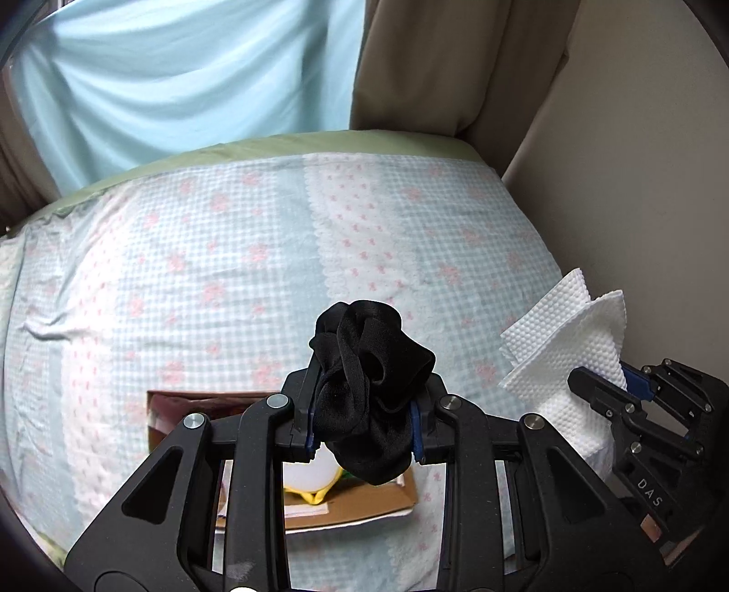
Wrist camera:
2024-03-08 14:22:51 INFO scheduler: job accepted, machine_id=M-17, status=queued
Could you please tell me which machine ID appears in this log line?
Machine ID M-17
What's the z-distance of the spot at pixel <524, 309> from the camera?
527 mm
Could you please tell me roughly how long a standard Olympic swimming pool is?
A standard Olympic swimming pool is 50 metres long.
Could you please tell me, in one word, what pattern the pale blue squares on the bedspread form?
Gingham
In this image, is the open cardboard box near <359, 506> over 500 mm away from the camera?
no
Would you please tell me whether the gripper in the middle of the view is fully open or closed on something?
The gripper is closed on a bunched piece of fabric.
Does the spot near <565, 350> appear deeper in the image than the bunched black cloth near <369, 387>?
yes
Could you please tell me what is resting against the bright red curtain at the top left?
The curtain or sheet hanging at the top left is actually light blue, not bright red.
